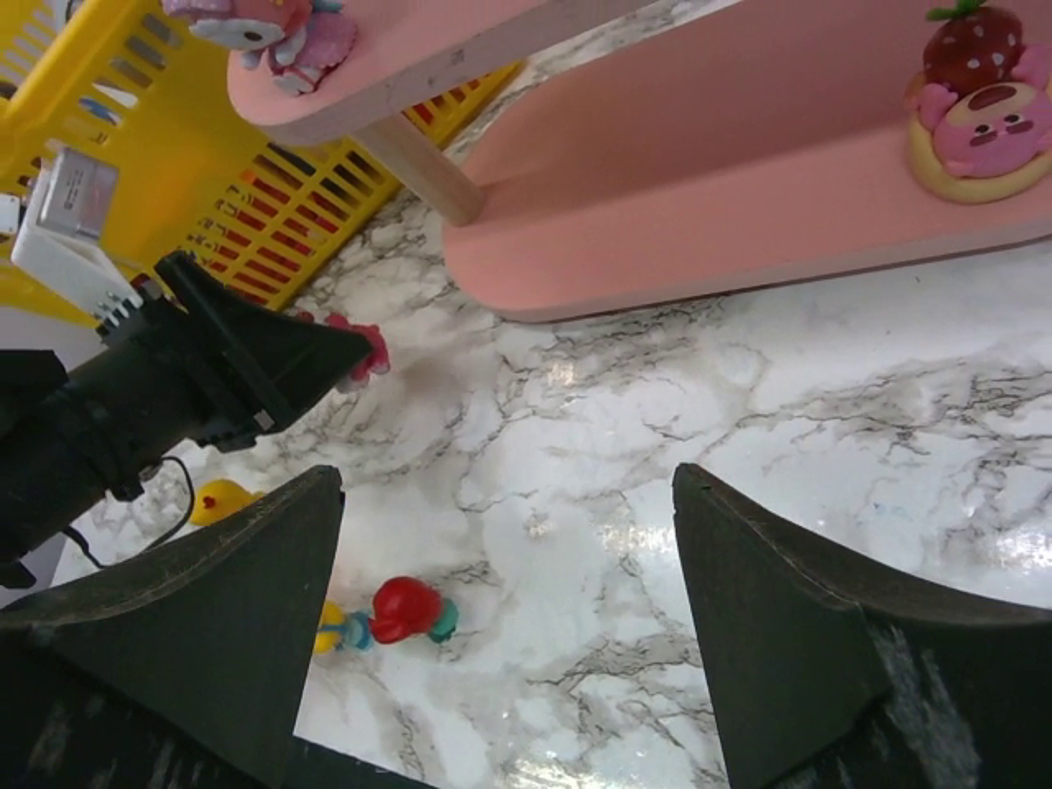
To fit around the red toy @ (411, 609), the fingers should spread 2.8 cm.
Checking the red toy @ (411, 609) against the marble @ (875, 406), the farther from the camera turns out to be the red toy.
